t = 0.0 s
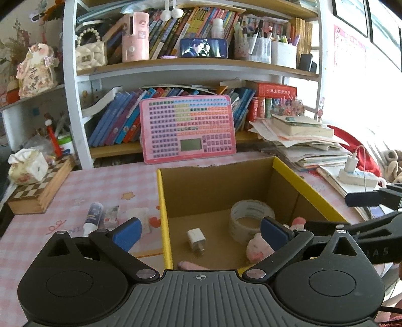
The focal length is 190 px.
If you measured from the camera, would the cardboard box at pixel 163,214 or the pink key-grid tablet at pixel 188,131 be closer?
cardboard box
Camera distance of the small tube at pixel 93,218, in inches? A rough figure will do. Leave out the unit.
13
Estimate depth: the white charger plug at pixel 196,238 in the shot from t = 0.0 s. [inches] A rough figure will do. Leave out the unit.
12
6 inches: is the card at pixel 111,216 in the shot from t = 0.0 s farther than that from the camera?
Yes
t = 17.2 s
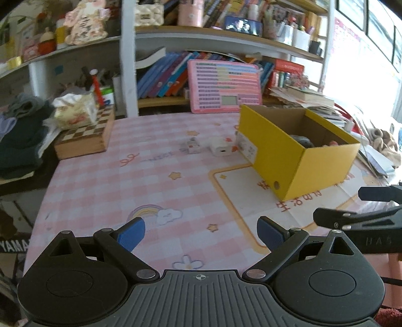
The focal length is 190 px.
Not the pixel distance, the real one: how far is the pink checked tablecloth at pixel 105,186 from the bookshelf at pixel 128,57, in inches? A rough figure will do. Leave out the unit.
17
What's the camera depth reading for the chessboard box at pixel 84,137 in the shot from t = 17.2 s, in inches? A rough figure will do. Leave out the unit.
16
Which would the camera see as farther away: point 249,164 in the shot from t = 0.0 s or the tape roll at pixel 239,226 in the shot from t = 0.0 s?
point 249,164 in the shot from t = 0.0 s
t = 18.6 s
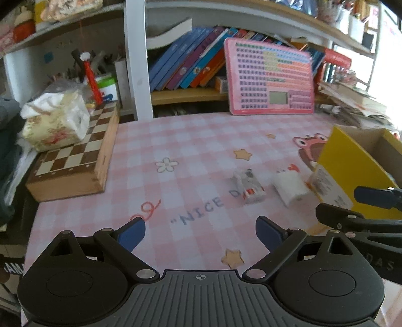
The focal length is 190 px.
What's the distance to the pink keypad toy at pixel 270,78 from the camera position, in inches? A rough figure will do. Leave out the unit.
18
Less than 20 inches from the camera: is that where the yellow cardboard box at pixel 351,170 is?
Yes
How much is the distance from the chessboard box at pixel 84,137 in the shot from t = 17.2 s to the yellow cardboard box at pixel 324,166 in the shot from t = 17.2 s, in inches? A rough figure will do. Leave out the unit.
21
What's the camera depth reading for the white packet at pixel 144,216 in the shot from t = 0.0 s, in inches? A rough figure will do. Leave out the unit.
13
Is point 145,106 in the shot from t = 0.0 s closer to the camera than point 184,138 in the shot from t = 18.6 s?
No
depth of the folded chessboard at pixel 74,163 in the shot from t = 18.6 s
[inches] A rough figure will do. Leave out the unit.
9
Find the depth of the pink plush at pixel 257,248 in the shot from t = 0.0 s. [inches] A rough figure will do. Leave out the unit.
10
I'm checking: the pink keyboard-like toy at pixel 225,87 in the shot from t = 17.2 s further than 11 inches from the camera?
Yes
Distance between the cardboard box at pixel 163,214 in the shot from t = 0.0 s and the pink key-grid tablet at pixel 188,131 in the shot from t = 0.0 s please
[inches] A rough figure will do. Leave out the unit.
17
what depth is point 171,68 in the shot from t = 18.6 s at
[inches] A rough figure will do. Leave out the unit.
18
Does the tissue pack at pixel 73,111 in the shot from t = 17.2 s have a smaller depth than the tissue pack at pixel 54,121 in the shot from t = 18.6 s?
No
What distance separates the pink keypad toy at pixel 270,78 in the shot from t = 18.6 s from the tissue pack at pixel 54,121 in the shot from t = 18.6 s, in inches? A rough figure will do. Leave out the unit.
20
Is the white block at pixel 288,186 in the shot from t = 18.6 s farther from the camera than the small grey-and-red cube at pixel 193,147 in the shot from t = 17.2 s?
No
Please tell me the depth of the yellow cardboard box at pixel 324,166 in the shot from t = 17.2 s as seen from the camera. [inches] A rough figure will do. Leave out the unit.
12
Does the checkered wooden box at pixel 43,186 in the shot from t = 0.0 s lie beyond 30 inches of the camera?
No
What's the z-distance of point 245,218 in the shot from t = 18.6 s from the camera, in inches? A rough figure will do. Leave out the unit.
9
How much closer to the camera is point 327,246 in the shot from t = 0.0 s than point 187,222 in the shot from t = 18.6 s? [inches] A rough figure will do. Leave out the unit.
6
